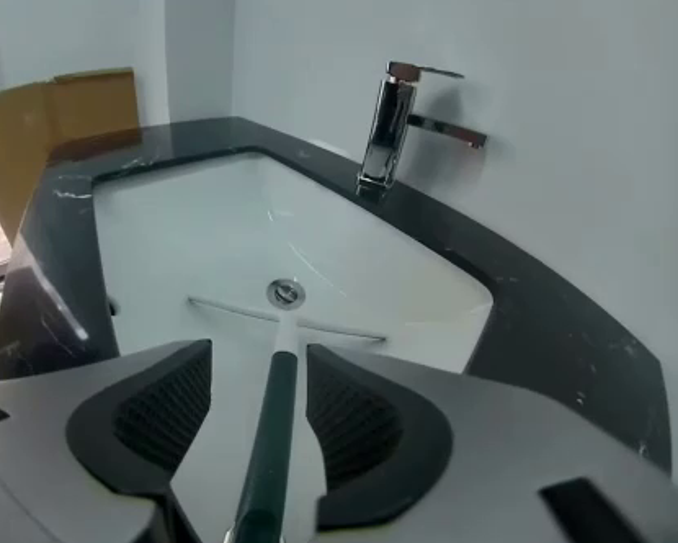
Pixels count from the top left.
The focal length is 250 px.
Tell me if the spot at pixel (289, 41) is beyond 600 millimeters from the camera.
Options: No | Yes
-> No
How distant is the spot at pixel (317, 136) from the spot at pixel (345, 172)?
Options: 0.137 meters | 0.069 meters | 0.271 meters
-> 0.137 meters
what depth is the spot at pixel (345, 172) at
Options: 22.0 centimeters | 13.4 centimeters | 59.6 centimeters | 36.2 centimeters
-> 36.2 centimeters
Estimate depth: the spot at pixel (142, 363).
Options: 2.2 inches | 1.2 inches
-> 2.2 inches
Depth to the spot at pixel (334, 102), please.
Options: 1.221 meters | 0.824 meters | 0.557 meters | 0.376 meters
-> 0.376 meters
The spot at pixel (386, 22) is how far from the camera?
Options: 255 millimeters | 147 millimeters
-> 255 millimeters
